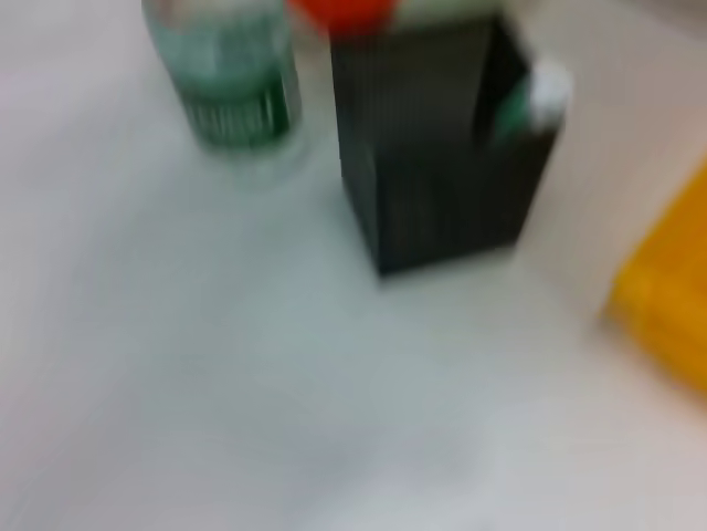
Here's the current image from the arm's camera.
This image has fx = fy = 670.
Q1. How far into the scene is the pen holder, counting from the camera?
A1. About 24.0 centimetres.

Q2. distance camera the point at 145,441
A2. About 29.3 centimetres.

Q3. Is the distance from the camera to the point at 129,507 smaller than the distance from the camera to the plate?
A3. Can't see any plate.

